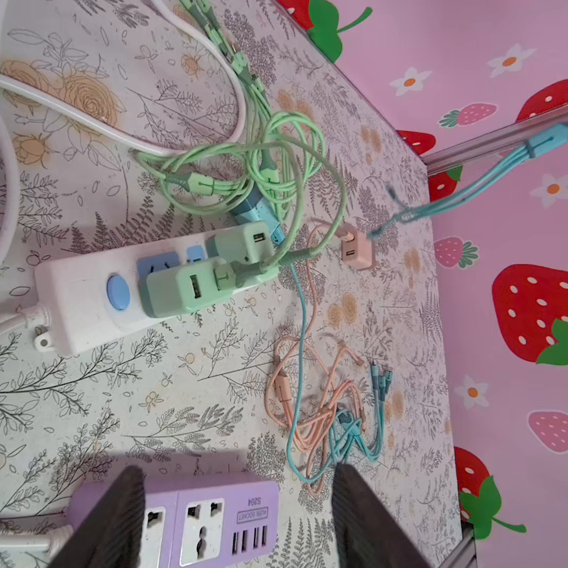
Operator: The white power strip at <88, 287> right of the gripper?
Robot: No
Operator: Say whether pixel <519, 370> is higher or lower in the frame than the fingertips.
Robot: Higher
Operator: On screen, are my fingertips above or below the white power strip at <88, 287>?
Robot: Below
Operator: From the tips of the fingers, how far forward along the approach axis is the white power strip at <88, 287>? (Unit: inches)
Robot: About 4.5 inches
